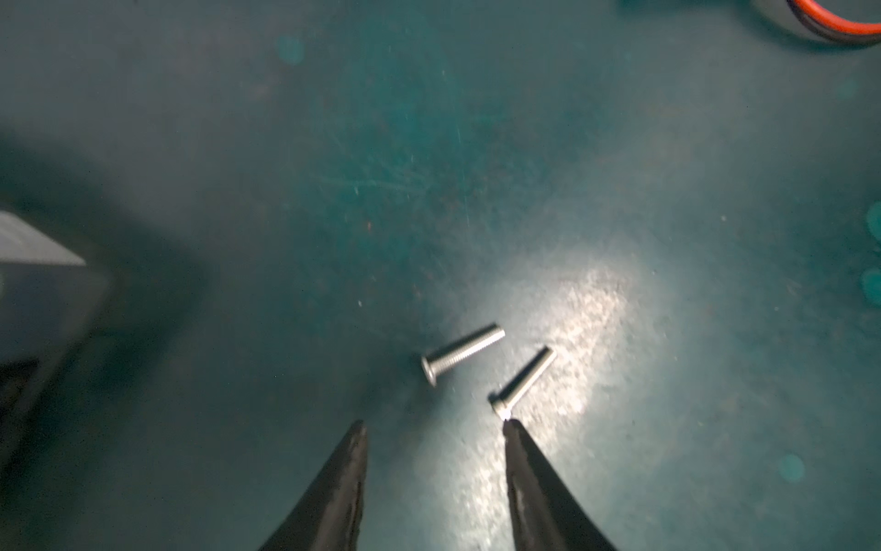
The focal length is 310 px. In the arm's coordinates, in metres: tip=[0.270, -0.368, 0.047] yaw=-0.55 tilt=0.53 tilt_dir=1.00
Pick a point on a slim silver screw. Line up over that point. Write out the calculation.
Slim silver screw: at (487, 335)
Where the gripper would land: (431, 399)
Error right in the picture: about 0.024 m
Error up in the picture: about 0.025 m
Picture right, in the arm's axes = (cos(yaw), sin(yaw)) = (cos(-0.55), sin(-0.55)) = (0.853, -0.523)
Picture up, in the arm's axes = (-sin(yaw), cos(yaw)) = (0.523, 0.853)
Move = error right * picture right + error up * picture up = 0.024 * (0.853, -0.523) + 0.025 * (0.523, 0.853) = (0.034, 0.009) m
Goal = tip + move = (0.270, -0.368) + (0.034, 0.009) = (0.304, -0.359) m
Length of the move = sqrt(0.034^2 + 0.009^2) = 0.035 m
Lined up before moving (within 0.02 m)? 0.035 >= 0.02, so no
